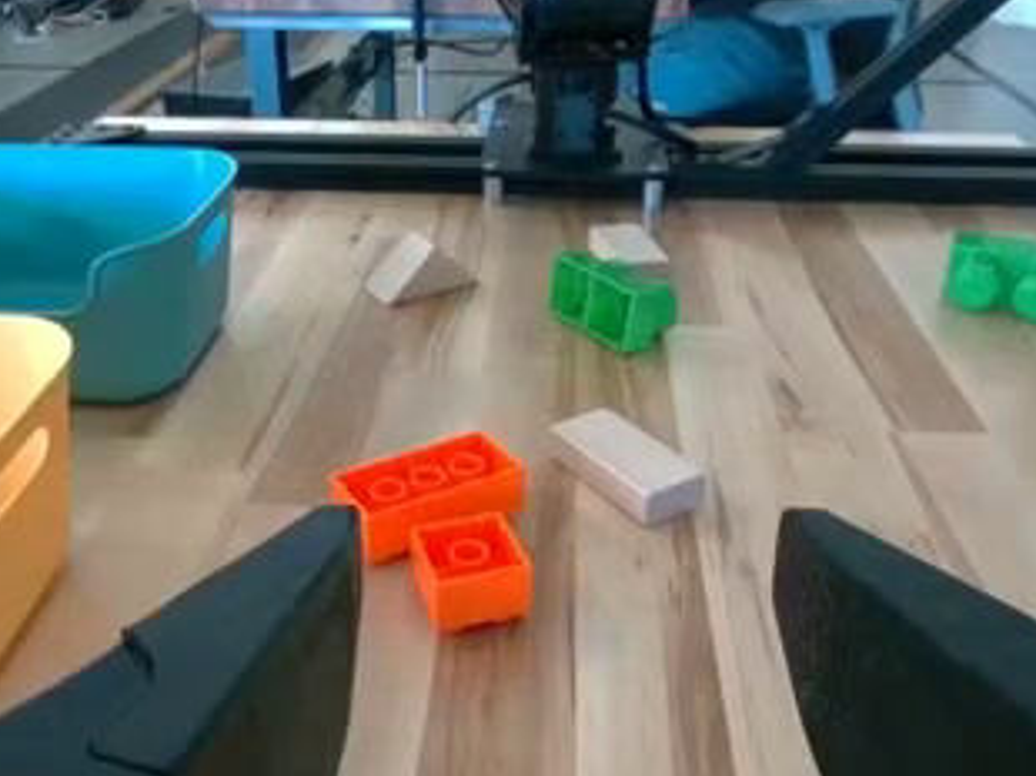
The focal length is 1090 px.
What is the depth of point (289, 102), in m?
1.877
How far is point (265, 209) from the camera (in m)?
0.718
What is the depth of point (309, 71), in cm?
211.7
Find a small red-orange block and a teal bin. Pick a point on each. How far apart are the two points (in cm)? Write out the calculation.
Small red-orange block: pixel (469, 553), depth ≈ 36.0 cm
Teal bin: pixel (61, 232), depth ≈ 58.5 cm
Gap in the image plane ≈ 26.3 cm
Depth gap = 58.5 − 36.0 = 22.5 cm
Straight-line distance = √(gap in the image plane² + depth gap²) = √(26.3² + 22.5²) = 34.6 cm
